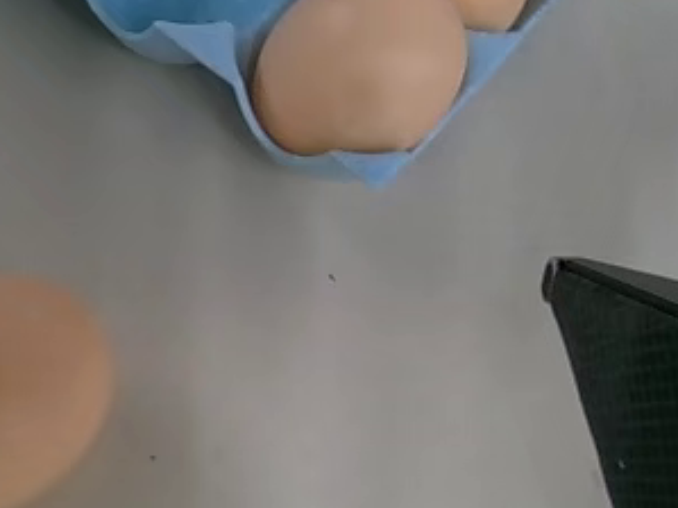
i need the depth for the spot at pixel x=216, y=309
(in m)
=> ~0.175m
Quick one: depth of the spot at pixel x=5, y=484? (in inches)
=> ~5.3in
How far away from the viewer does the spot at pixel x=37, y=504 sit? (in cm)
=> ~14.5cm
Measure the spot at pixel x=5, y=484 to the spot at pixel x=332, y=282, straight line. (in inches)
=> ~3.0in
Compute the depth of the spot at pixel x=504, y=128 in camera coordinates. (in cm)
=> ~21.9cm
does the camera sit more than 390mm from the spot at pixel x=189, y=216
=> no
